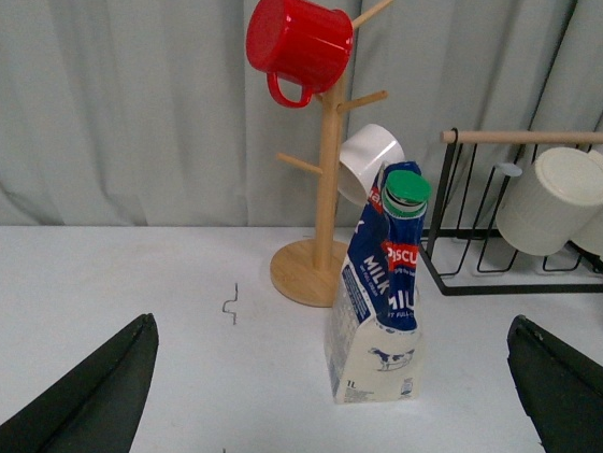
Seen from the camera, the point at 154,272 lies at a depth of 21 in.
Seen from the camera, the point at 121,88 lies at a depth of 19 in.
Seen from the camera, the point at 367,44 lies at a depth of 18 in.
Seen from the camera, the point at 303,234 lies at a depth of 24 in.
Seen from the camera, the point at 190,115 lies at a depth of 20 in.
